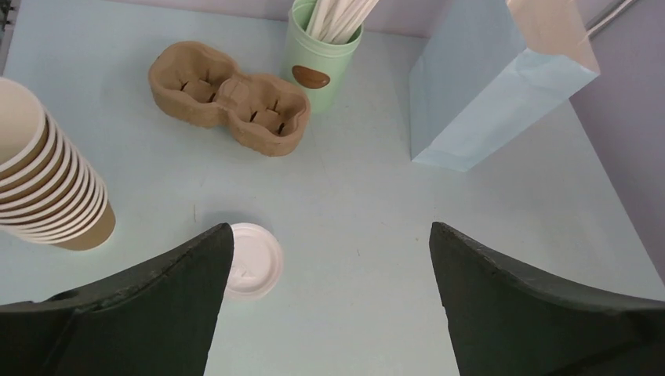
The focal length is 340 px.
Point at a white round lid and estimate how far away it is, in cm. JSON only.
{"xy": [257, 265], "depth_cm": 42.9}
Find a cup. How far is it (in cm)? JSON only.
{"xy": [314, 62], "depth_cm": 47.7}
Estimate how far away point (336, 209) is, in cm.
52.5
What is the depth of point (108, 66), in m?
0.511
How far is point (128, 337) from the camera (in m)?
0.073
